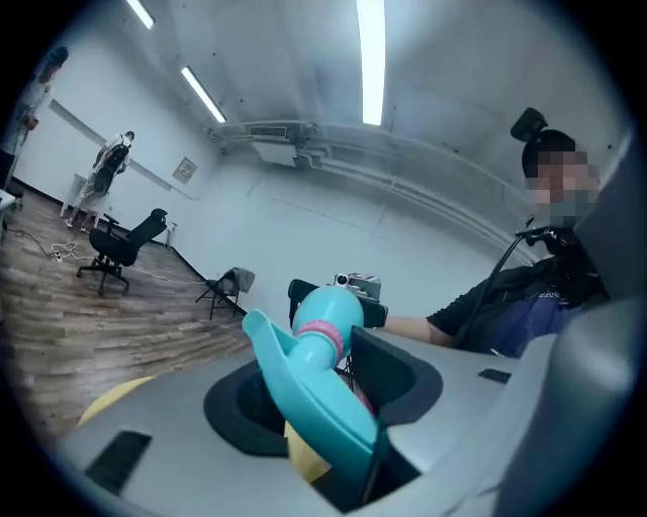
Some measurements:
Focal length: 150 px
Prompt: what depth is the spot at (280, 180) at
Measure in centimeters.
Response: 299.1 cm

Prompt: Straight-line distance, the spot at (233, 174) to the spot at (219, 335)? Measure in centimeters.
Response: 373.4 cm

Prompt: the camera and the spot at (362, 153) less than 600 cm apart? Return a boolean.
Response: true

